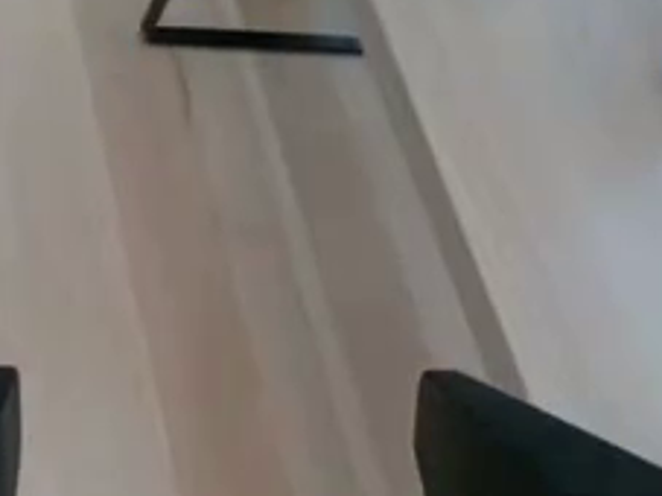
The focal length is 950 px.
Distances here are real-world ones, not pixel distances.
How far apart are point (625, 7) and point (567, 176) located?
0.106m

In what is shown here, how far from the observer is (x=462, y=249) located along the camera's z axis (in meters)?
0.290

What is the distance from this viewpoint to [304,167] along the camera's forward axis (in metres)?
0.478

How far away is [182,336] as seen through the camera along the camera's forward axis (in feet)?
1.289

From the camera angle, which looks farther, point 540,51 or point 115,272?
point 115,272

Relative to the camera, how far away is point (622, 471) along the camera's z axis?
8.8 cm

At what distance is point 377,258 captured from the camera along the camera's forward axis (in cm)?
47.3

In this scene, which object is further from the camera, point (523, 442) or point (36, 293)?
point (36, 293)

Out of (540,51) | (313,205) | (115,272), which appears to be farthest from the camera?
(313,205)

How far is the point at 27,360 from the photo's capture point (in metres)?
0.351

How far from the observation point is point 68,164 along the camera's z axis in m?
0.404

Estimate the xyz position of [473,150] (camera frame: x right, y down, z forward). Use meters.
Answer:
(0.042, -0.030, 0.309)

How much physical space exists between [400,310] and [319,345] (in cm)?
5.3

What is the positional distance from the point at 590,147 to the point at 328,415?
156 millimetres

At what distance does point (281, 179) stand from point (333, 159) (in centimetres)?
3.8

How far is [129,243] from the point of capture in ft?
1.318

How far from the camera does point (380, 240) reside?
1.574 feet

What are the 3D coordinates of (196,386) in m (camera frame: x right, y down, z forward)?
(-0.056, 0.057, 0.386)

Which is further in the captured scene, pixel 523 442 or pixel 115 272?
pixel 115 272

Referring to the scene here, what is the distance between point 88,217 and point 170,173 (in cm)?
5.0

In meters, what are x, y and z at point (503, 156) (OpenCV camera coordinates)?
(0.052, -0.029, 0.315)

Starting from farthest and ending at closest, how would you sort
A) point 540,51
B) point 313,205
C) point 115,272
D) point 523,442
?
point 313,205 > point 115,272 > point 540,51 > point 523,442

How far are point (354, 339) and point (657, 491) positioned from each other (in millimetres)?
359
